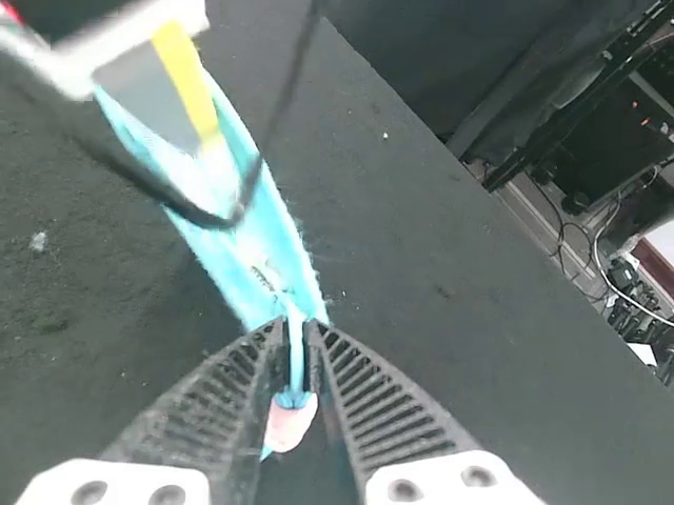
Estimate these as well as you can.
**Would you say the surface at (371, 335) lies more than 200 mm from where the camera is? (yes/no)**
Yes.

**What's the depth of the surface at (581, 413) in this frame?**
391 mm.

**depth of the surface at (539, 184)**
1635 mm.

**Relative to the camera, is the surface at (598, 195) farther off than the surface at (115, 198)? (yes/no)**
Yes.

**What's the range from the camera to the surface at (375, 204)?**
416 mm.

